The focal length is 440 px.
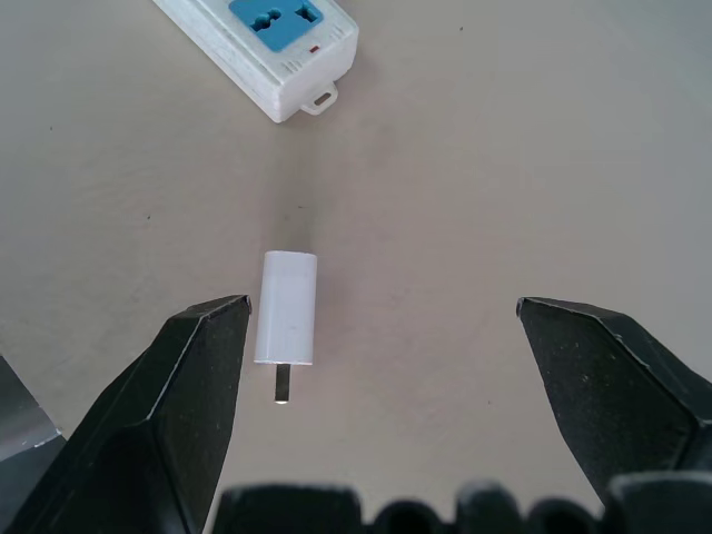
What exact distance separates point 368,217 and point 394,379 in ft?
0.26

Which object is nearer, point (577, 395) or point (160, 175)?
point (577, 395)

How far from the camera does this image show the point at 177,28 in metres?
0.23

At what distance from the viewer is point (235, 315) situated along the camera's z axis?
0.10 m

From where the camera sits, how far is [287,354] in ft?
0.56

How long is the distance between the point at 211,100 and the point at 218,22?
3.7 centimetres

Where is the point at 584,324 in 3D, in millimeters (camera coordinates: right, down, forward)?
(42, 10, 78)

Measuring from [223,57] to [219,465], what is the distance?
0.20 metres

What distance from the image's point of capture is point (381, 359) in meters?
0.20

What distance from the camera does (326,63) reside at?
21.4cm

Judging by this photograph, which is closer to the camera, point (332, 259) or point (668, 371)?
point (668, 371)

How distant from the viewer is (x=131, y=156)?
0.684 feet

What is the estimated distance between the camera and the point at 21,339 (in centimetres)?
18.1

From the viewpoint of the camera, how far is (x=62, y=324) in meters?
0.19

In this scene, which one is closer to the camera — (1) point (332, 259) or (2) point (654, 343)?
(2) point (654, 343)

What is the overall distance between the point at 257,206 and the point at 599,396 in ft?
0.56

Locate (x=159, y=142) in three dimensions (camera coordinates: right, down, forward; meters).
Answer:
(-0.093, -0.060, 0.212)

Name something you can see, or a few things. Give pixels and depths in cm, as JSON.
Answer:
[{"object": "white charger", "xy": [285, 308], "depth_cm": 17.5}, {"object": "power strip", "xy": [267, 46], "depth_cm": 19.9}]
